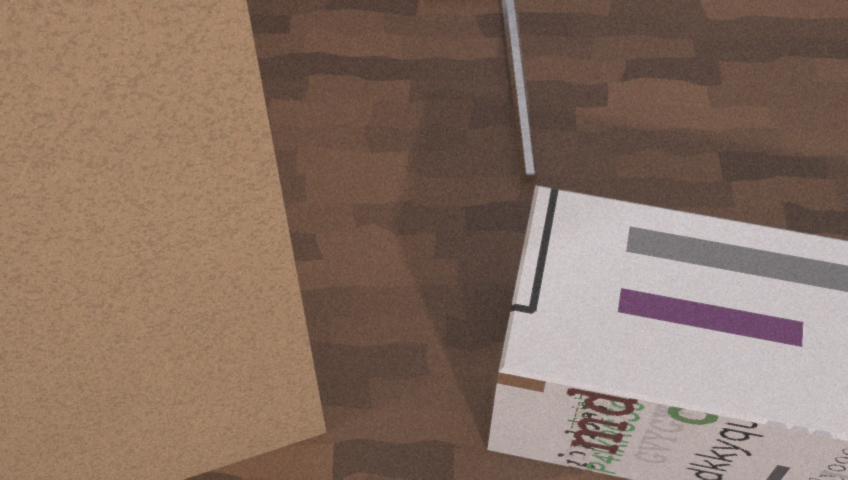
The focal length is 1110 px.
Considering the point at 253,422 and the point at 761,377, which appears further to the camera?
the point at 253,422

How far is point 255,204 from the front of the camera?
0.168 metres

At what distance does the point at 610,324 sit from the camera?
0.215 metres

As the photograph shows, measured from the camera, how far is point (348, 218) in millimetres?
278

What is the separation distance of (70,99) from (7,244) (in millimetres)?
30

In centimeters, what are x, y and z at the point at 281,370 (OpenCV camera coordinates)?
(-2.8, 2.5, 21.5)

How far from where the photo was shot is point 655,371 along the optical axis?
8.28 inches

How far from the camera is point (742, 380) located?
209mm

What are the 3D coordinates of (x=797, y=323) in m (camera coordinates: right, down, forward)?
(0.072, 0.016, 0.216)

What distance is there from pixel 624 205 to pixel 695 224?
15 mm

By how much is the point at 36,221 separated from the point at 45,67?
0.030 m

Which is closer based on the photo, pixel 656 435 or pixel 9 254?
pixel 9 254

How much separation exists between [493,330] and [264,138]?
0.387 feet

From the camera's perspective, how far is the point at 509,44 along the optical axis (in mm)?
305

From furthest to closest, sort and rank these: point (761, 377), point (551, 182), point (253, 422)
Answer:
point (551, 182) > point (253, 422) > point (761, 377)

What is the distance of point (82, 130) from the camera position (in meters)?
0.142

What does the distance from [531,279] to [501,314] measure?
0.044 m

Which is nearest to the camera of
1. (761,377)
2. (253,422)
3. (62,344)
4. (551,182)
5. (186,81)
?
(186,81)

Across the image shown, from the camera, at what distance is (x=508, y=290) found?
0.876ft

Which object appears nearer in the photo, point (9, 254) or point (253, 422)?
point (9, 254)

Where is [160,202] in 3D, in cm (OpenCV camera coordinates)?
(-3.8, -0.5, 15.9)

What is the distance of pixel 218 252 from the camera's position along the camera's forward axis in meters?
0.175
